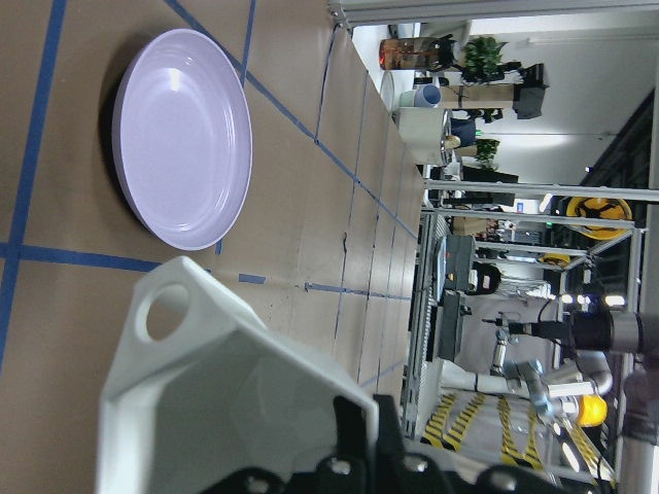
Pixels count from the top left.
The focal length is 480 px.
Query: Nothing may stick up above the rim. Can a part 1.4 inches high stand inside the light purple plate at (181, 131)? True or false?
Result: False.
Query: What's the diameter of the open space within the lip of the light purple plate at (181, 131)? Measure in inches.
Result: 7.5
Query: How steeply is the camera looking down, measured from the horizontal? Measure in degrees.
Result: 19
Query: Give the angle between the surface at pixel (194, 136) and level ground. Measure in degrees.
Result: 1
